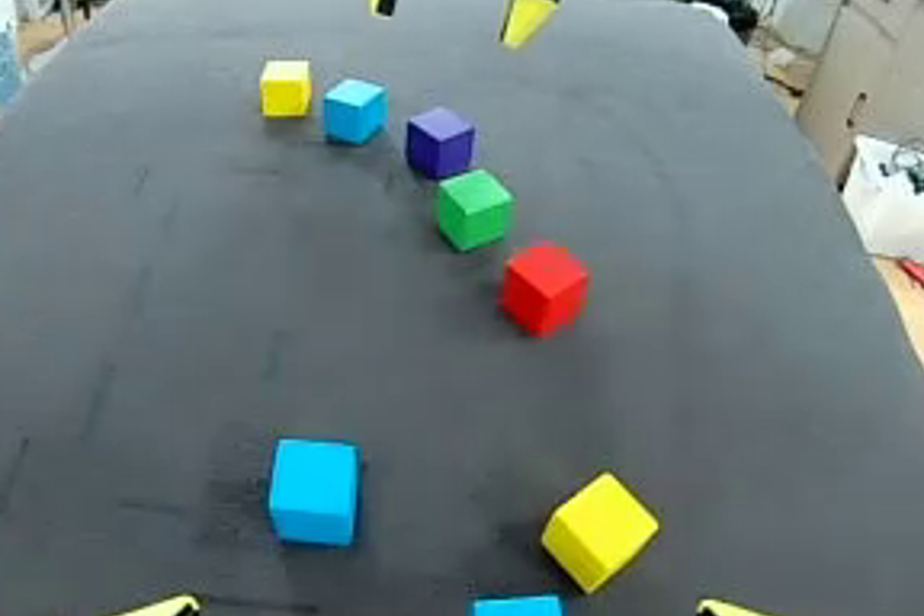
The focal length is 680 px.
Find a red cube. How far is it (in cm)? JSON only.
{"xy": [547, 283], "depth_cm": 32.1}
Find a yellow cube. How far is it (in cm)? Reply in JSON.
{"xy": [595, 534], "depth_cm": 24.3}
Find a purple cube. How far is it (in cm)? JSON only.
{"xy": [437, 139], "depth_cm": 39.2}
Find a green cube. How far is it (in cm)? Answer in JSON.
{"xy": [473, 206], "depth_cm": 35.6}
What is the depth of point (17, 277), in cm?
34.1
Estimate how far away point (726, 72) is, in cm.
57.0
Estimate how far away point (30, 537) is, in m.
0.249
